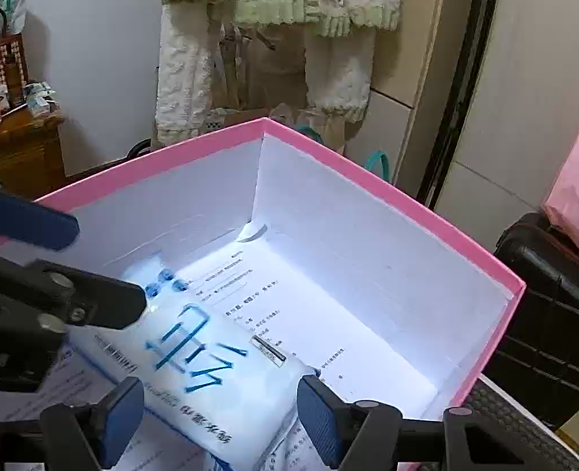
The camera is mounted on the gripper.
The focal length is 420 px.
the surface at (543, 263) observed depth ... 678 mm
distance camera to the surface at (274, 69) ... 1257 mm
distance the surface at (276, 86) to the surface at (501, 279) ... 1183 mm
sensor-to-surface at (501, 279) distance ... 213 mm
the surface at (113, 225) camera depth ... 238 mm
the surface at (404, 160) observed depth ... 1152 mm
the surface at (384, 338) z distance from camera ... 294 mm
